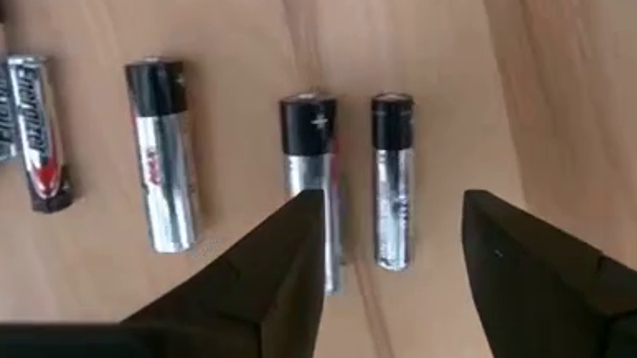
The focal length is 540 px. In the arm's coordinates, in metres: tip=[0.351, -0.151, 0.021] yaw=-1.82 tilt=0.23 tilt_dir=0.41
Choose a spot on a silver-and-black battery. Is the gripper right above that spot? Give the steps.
Silver-and-black battery: at (391, 103)
Where the gripper would land: (409, 184)
Error right in the image ≈ -0.004 m
Error up in the image ≈ 0.021 m
Image right, in the arm's axes = (cos(yaw), sin(yaw)) = (cos(-1.82), sin(-1.82)) = (-0.247, -0.969)
Image up, in the arm's axes = (-sin(yaw), cos(yaw)) = (0.969, -0.247)
Move = error right × image right + error up × image up = -0.004 × (-0.247, -0.969) + 0.021 × (0.969, -0.247) = (0.021, -0.001) m
Target = tip + move = (0.351, -0.151) + (0.021, -0.001) = (0.372, -0.152) m
Distance to move = √(0.021² + (-0.001)²) = 0.021 m
Lined up (within 0.02 m)? 0.021 ≥ 0.02, so no
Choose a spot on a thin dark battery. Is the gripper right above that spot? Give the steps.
Thin dark battery: at (40, 142)
Where the gripper would land: (409, 184)
Error right in the image ≈ -0.098 m
Error up in the image ≈ 0.008 m
Image right, in the arm's axes = (cos(yaw), sin(yaw)) = (cos(-1.82), sin(-1.82)) = (-0.247, -0.969)
Image up, in the arm's axes = (-sin(yaw), cos(yaw)) = (0.969, -0.247)
Move = error right × image right + error up × image up = -0.098 × (-0.247, -0.969) + 0.008 × (0.969, -0.247) = (0.032, 0.093) m
Target = tip + move = (0.351, -0.151) + (0.032, 0.093) = (0.383, -0.058) m
Distance to move = √(0.032² + 0.093²) = 0.098 m
Lined up (within 0.02 m)? 0.098 ≥ 0.02, so no
